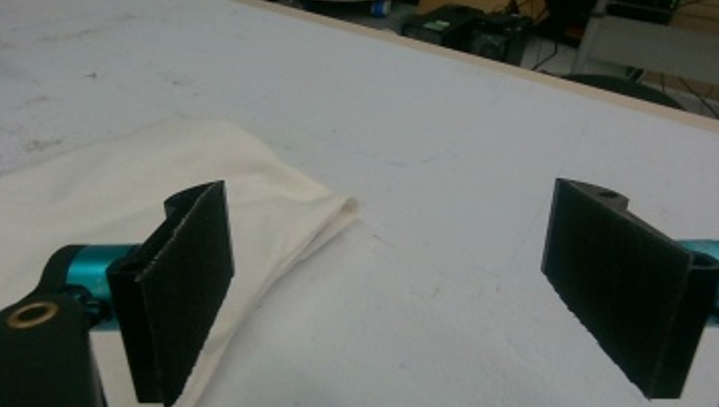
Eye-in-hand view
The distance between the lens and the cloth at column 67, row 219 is 22 cm.
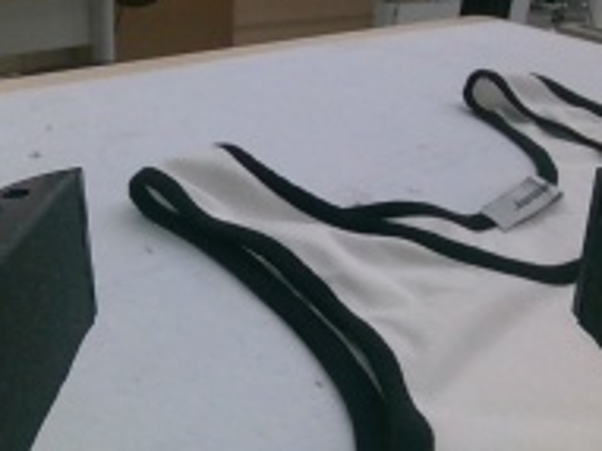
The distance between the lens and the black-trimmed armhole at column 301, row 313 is 22 cm.
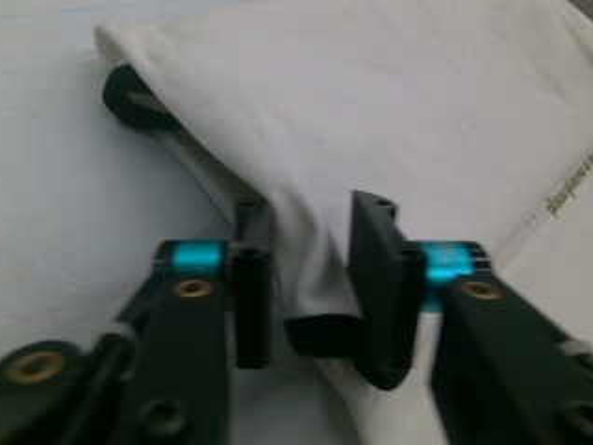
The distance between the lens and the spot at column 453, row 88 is 23 cm.
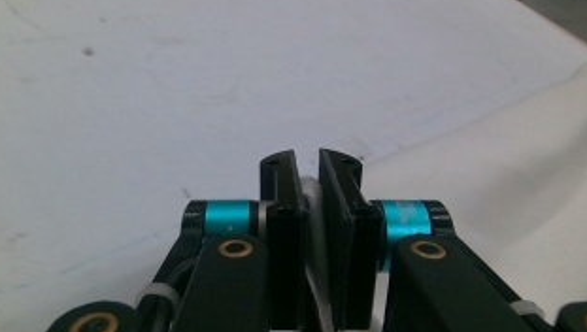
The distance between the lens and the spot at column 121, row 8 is 24 cm.
